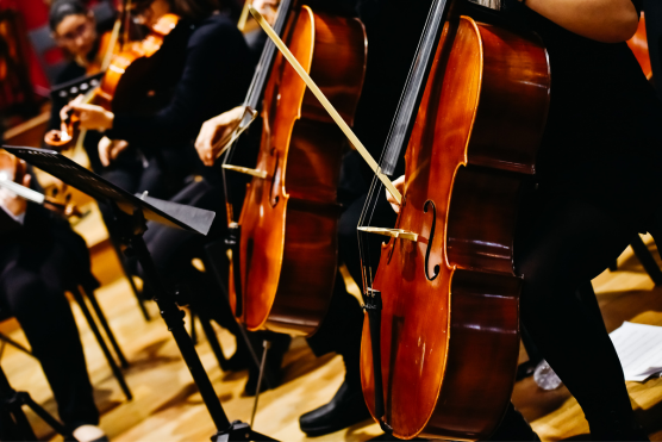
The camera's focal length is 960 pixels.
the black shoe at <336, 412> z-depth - 92 inches
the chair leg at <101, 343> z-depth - 115 inches
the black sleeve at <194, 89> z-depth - 104 inches
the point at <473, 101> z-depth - 70 inches
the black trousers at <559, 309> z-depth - 71 inches
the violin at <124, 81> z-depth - 111 inches
